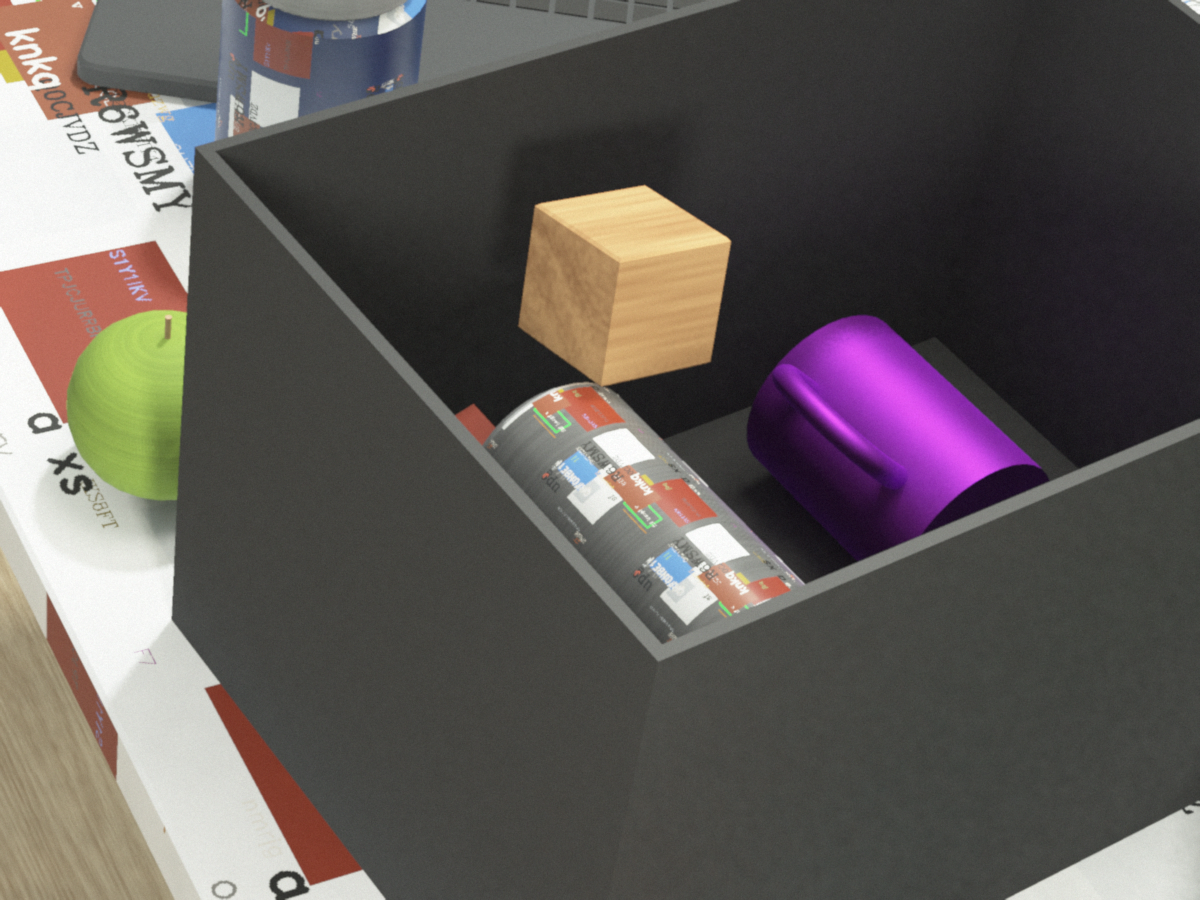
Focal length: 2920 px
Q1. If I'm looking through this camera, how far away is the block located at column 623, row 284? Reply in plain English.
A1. Roughly 95.8cm from the viewpoint.

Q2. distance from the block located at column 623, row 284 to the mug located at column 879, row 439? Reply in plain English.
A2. I get 19.5cm.

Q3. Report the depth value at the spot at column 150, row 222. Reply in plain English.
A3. 127.0cm.

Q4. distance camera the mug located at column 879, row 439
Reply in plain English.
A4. It's roughly 111.8cm from the lens.

